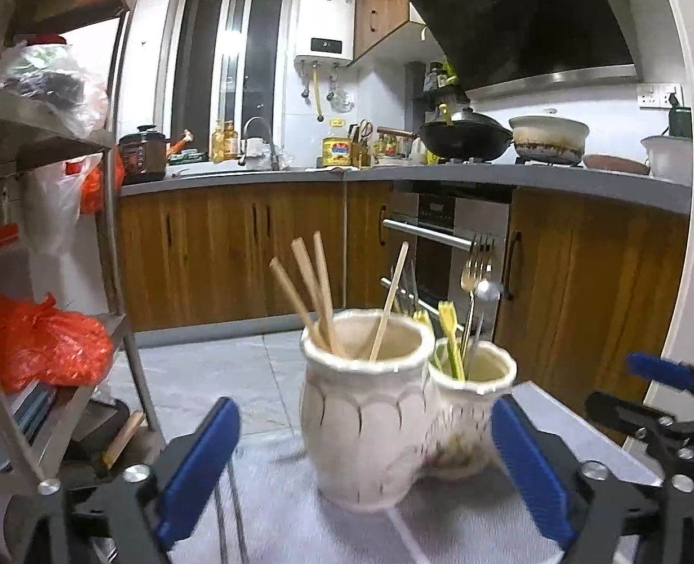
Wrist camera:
Please tell me the depth of pixel (x=403, y=229) as seen from the camera.

107 cm

Would the grey mat at pixel (x=345, y=560) be farther from the viewpoint than the smaller jar at pixel (x=470, y=420)? True or false?

False

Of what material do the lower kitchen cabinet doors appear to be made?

The lower cabinet doors appear to be made of wood or a wood-effect material.

How far does the camera sit from pixel (x=424, y=53)?

159 cm

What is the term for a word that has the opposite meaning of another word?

A word that has the opposite meaning of another word is called an antonym.

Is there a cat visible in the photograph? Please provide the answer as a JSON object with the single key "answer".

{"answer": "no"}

I'm wondering how far the grey mat at pixel (x=345, y=560) is from the smaller jar at pixel (x=470, y=420).

13 cm

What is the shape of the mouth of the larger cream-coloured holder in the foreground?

Round

